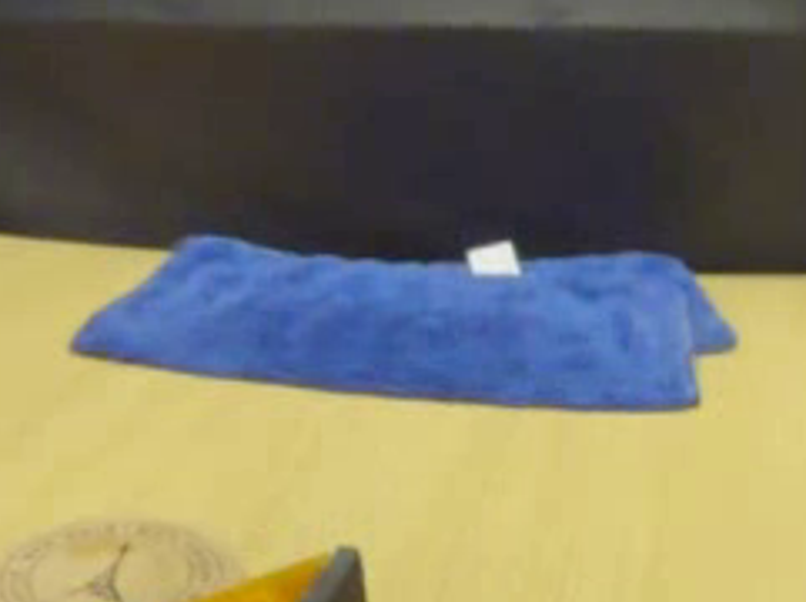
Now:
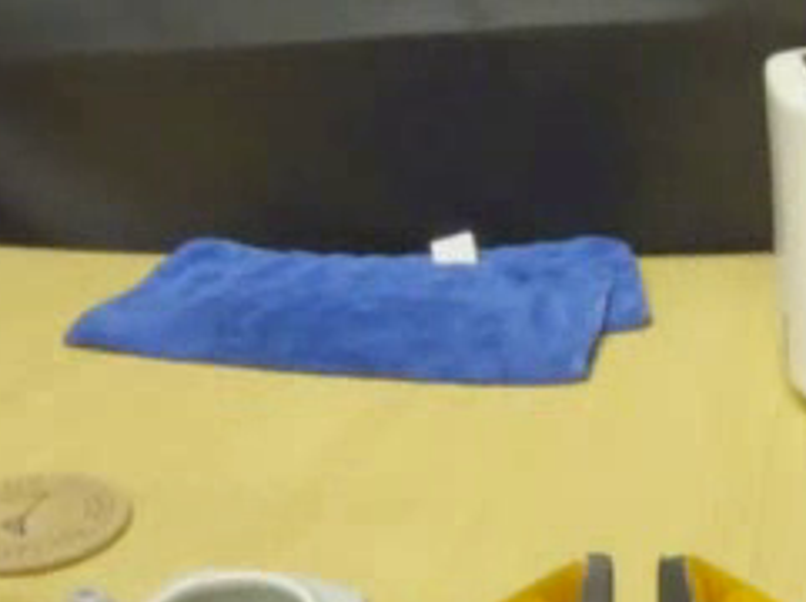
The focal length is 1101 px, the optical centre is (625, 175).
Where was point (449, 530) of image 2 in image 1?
[613, 568]
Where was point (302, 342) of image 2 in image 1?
[367, 353]
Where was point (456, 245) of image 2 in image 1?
[496, 255]
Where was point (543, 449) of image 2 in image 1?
[681, 478]
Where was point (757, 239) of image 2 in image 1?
out of view
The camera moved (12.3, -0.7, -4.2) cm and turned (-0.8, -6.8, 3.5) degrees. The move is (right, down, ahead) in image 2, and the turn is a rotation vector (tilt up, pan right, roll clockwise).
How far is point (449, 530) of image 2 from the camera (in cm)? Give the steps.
Same point in image 1: (613, 568)
Lens distortion: too large to triangulate
Depth by eye ≈ 39.7 cm
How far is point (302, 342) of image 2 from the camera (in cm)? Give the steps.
Same point in image 1: (367, 353)
Lens distortion: too large to triangulate
Depth by eye ≈ 60.0 cm
